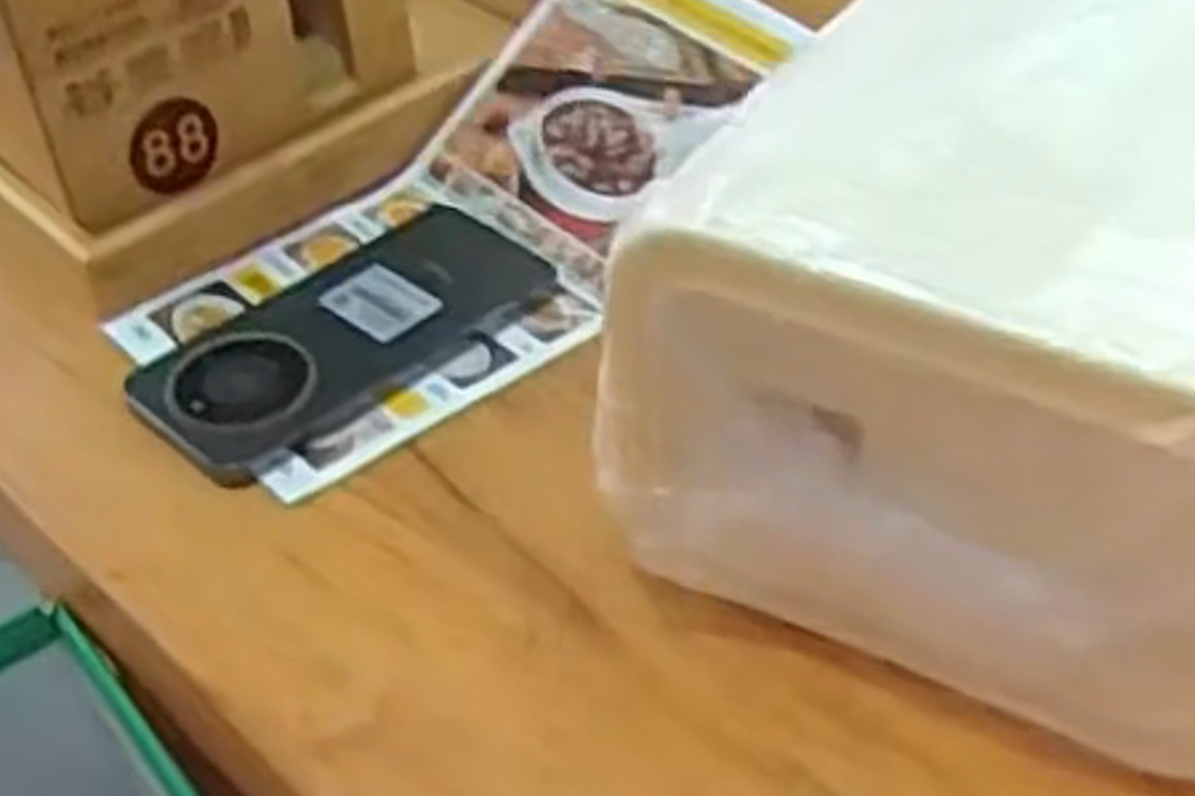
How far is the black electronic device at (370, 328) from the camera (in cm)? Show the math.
Opposite edges: (166, 440), (523, 246)
Real span ≈ 15.2 cm
Apparent span = √((523 - 166)² + (440 - 246)²) = 406 px
Focal length ≈ 1620 px
Distance from the camera = focal length × real span / apparent span = 1620 × 15.2 / 406 = 60.7 cm
